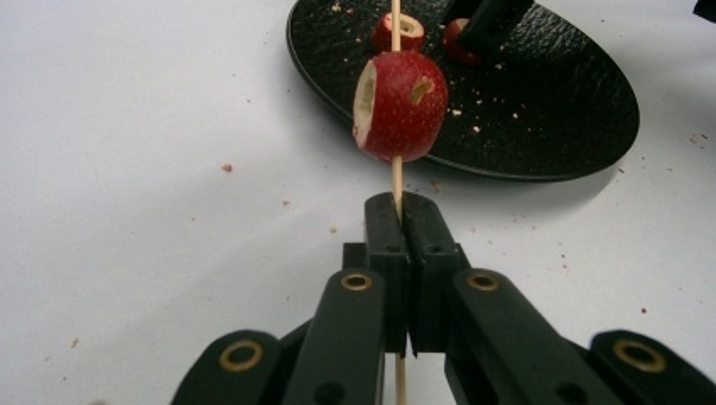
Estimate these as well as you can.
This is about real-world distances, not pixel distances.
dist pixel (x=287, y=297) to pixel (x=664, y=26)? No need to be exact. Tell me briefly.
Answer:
0.43 m or so.
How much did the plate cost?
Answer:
Can't tell from a photo.
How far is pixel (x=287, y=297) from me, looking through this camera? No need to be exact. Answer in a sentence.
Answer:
I'd say 0.13 m.
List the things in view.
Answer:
Gripper, wooden skewer, red fruit pieces, black plate, crumbs, white surface.
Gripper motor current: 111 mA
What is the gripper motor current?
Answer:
The gripper motor current is 111 mA.
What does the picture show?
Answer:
A black robot gripper holds a wooden skewer with a piece of red-skinned fruit on it, in front of a black plate with more red pieces on a white surface.
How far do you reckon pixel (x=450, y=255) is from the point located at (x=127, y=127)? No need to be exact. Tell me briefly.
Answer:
About 0.17 m, straight-line.
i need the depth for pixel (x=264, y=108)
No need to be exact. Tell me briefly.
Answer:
Depth: 0.19 m.
